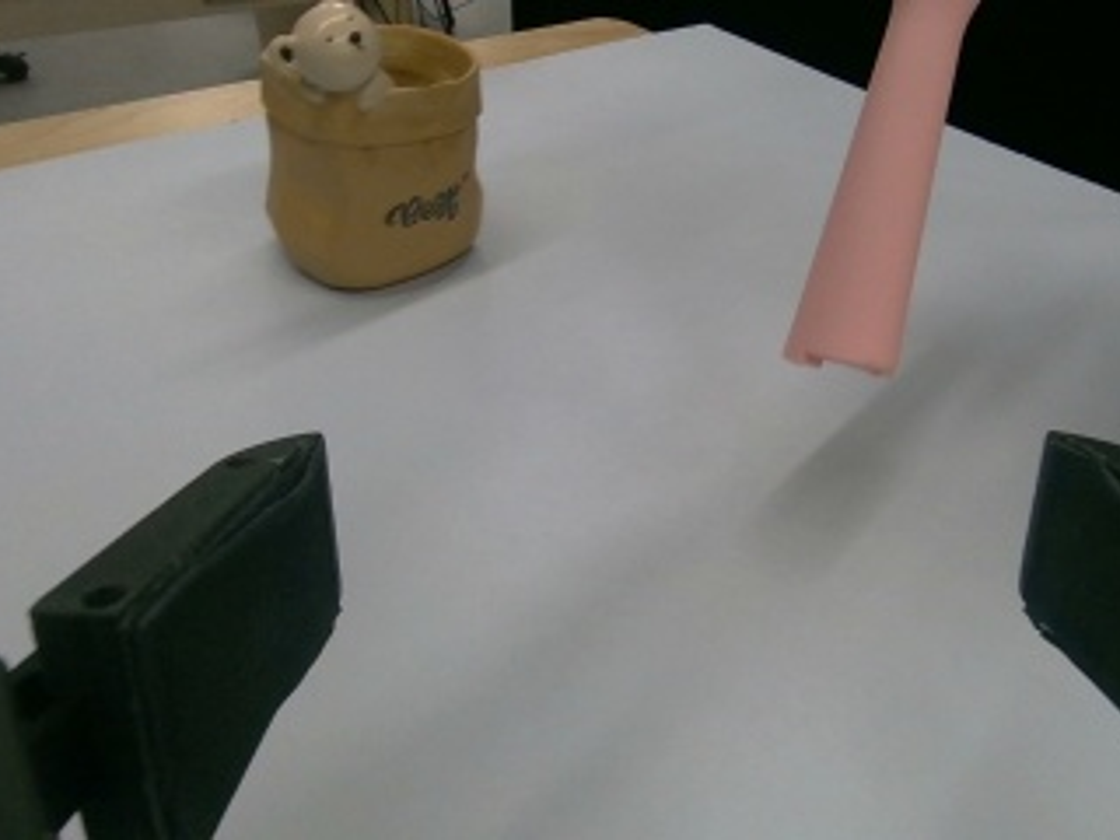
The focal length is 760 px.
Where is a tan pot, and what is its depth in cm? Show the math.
Pixel: (376, 187)
Opposite edges: (272, 160), (475, 154)
Apparent size = √((475 - 272)² + (160 - 154)²) = 203 px
Real size ≈ 7.5 cm
Depth = focal length · real size / apparent size = 760 · 7.5 / 203 = 28.1 cm
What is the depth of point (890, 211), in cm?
20.0
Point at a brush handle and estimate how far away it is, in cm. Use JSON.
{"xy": [855, 299], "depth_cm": 20.0}
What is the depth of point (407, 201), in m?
0.28
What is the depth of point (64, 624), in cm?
5.7
